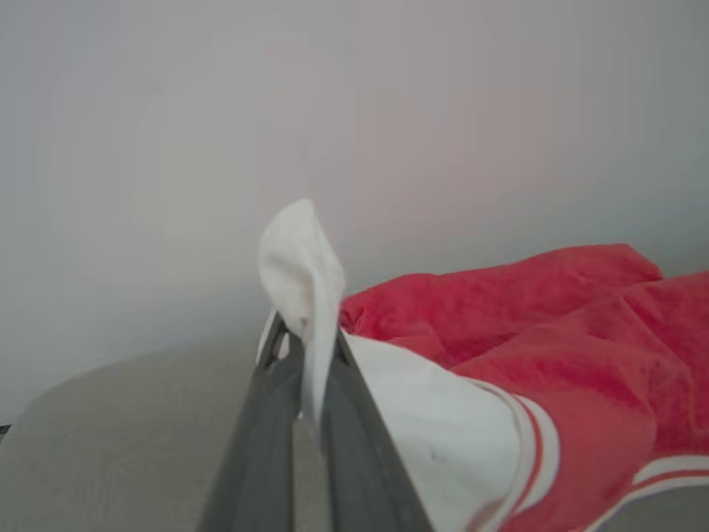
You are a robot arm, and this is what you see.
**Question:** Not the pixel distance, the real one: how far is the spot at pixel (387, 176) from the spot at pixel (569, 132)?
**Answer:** Around 192 millimeters.

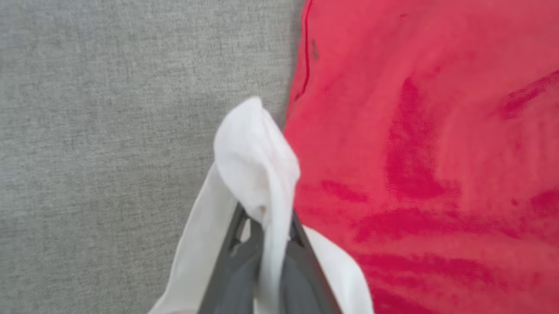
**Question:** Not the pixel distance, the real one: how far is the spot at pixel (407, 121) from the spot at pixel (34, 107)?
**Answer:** Around 152 millimeters.

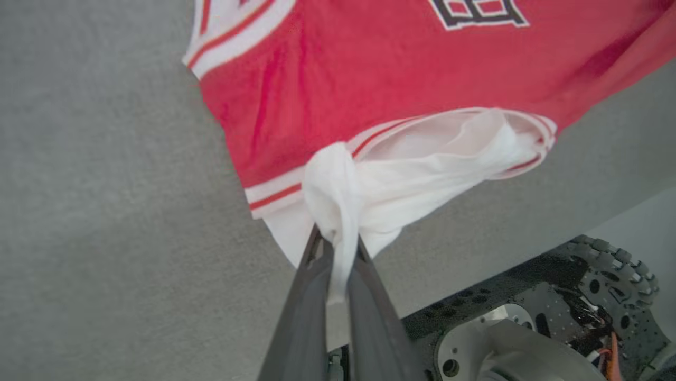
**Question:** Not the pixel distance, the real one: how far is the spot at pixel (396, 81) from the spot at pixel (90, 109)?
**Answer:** Around 161 millimeters.

